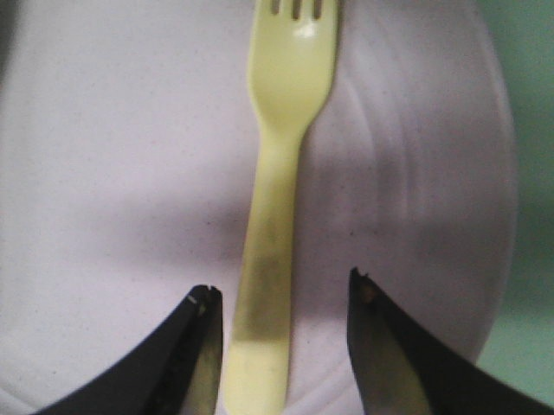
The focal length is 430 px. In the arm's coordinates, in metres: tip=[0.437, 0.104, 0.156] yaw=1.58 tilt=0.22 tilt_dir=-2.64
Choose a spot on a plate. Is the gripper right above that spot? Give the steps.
Plate: at (130, 130)
Spot straight below the gripper: (292, 280)
Gap right in the image ~ -0.054 m
Gap up in the image ~ 0.051 m
Image right, in the arm's axes = (cos(yaw), sin(yaw)) = (cos(1.58), sin(1.58)) = (-0.009, 1.000)
Image up, in the arm's axes = (-sin(yaw), cos(yaw)) = (-1.000, -0.009)
Move = gap right * image right + gap up * image up = -0.054 * (-0.009, 1.000) + 0.051 * (-1.000, -0.009) = (-0.051, -0.054) m
Target = tip + move = (0.437, 0.104) + (-0.051, -0.054) = (0.386, 0.050) m
Length of the move = sqrt((-0.051)**2 + (-0.054)**2) = 0.074 m
Lined up (within 0.02 m)? 0.074 >= 0.02, so no
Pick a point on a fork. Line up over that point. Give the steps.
Fork: at (293, 43)
Spot straight below the gripper: (292, 280)
Gap right in the image ~ 0.002 m
Gap up in the image ~ 0.076 m
Image right, in the arm's axes = (cos(yaw), sin(yaw)) = (cos(1.58), sin(1.58)) = (-0.009, 1.000)
Image up, in the arm's axes = (-sin(yaw), cos(yaw)) = (-1.000, -0.009)
Move = gap right * image right + gap up * image up = 0.002 * (-0.009, 1.000) + 0.076 * (-1.000, -0.009) = (-0.076, 0.001) m
Target = tip + move = (0.437, 0.104) + (-0.076, 0.001) = (0.361, 0.105) m
Length of the move = sqrt((-0.076)**2 + 0.001**2) = 0.076 m
Lined up already (within 0.02 m)? 0.076 >= 0.02, so no
